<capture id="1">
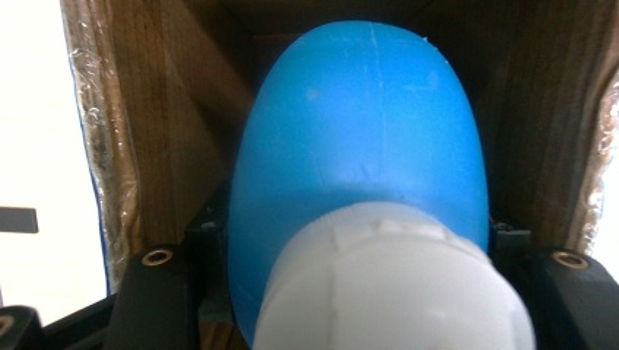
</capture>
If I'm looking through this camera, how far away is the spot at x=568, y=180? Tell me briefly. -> 66 millimetres.
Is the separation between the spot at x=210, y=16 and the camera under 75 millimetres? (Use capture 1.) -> Nope
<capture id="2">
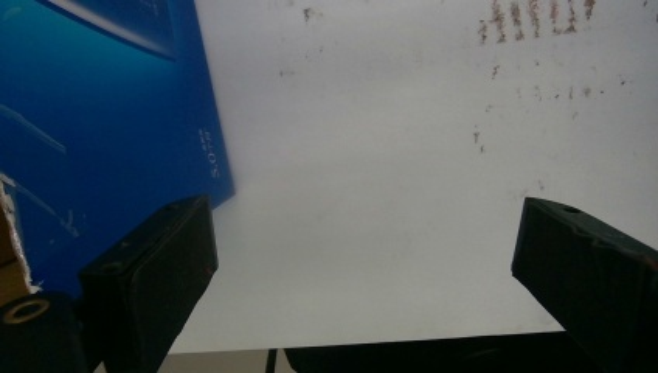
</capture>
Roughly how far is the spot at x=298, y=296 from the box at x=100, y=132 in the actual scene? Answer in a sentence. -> It comes to 194 millimetres.
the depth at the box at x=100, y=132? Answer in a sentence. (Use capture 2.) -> I'd say 128 millimetres.
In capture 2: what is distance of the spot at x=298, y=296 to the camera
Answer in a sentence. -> I'd estimate 275 millimetres.
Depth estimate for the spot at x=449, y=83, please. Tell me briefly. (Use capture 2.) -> Estimated at 231 millimetres.
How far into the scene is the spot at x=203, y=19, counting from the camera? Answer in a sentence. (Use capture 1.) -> It's about 109 millimetres away.
